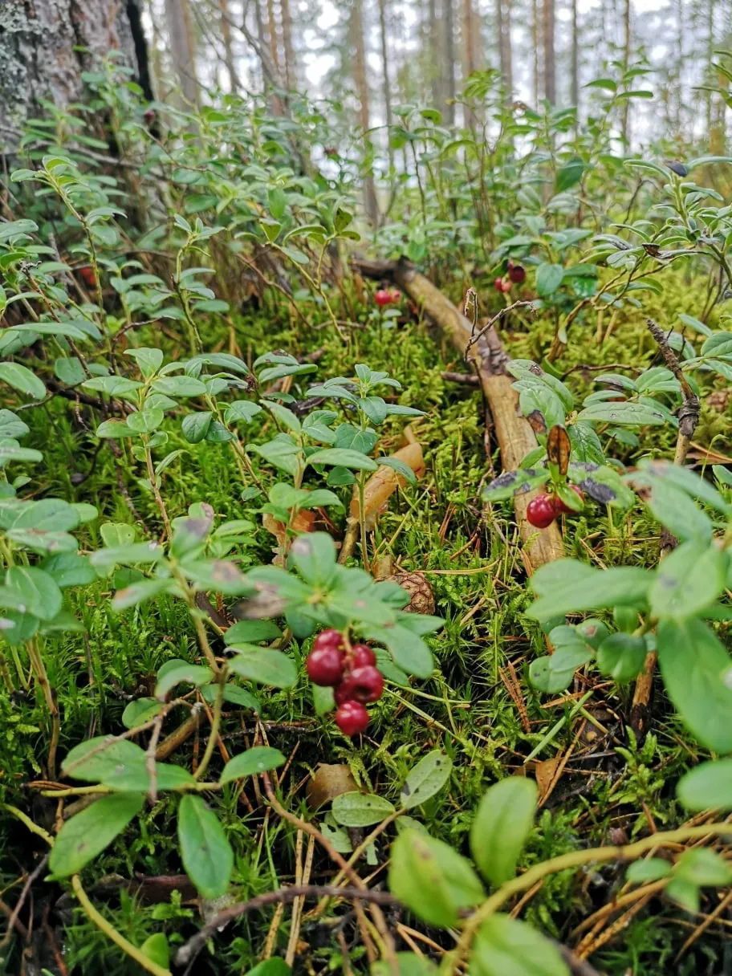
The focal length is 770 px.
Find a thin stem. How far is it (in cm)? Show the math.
Pixel: (213, 727)
Endpoints: (199, 778), (225, 668)
Apparent span = sqrt((225 - 199)^2 + (778 - 668)^2) = 113 px
Physical span: about 2.5 cm
Distance from the camera = focal length * physical span / apparent span = 770 * 2.5 / 113 = 17.0 cm
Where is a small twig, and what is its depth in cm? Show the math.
Pixel: (274, 900)
Endpoints: (177, 950), (387, 892)
Apparent span = sqrt((387 - 177)^2 + (950 - 892)^2) = 218 px
Physical span: about 4.4 cm
Distance from the camera = focal length * physical span / apparent span = 770 * 4.4 / 218 = 15.5 cm
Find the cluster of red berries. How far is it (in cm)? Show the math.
Pixel: (346, 678)
Endpoints: (326, 631), (365, 729)
Apparent span = sqrt((365 - 326)^2 + (729 - 631)^2) = 105 px
Physical span: about 2.3 cm
Distance from the camera = focal length * physical span / apparent span = 770 * 2.3 / 105 = 16.9 cm
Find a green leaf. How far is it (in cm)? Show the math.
Pixel: (584, 587)
Endpoints: (534, 591), (652, 581)
Apparent span = sqrt((652 - 534)^2 + (591 - 581)^2) = 118 px
Physical span: about 2.3 cm
Distance from the camera = focal length * physical span / apparent span = 770 * 2.3 / 118 = 15.0 cm
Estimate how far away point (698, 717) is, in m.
0.139
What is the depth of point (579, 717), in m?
0.216
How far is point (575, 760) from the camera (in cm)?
20.7
